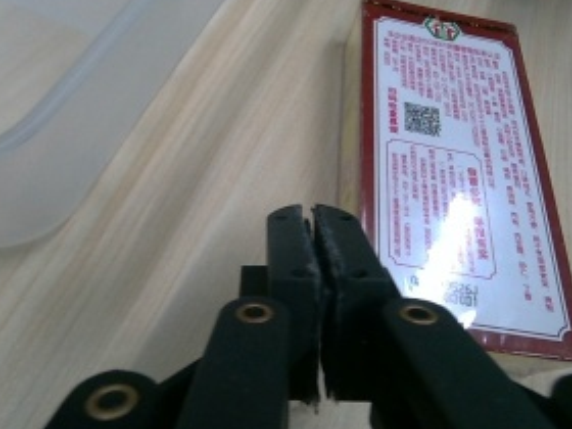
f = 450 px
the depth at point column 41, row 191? 4.2 in
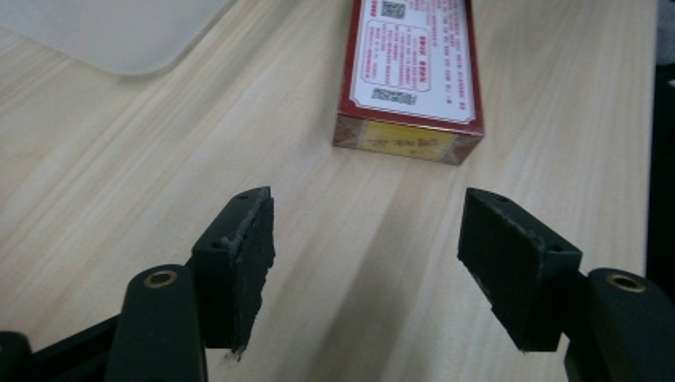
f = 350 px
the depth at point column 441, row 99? 5.5 in
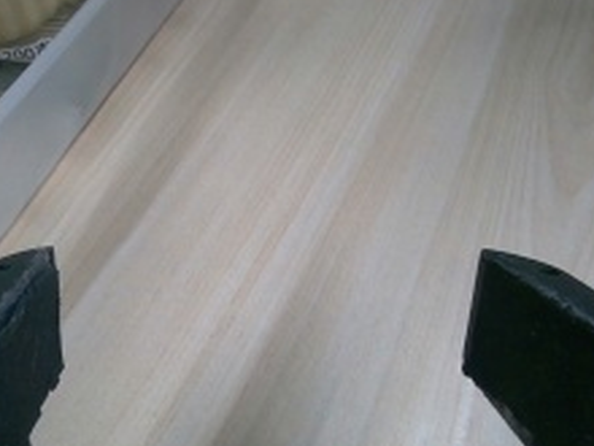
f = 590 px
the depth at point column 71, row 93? 6.3 in
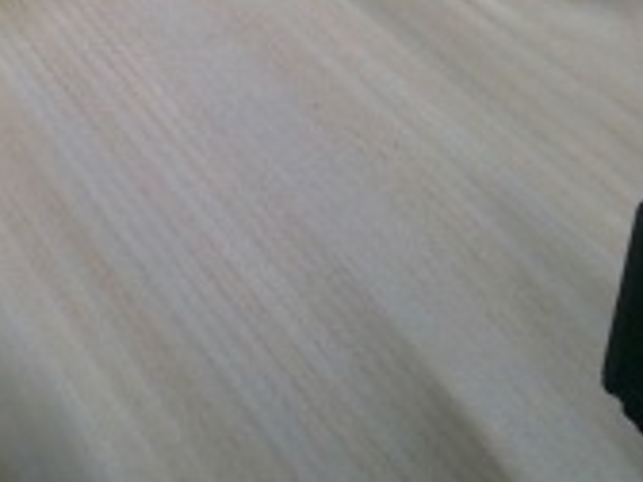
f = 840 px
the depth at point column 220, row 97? 5.5 in
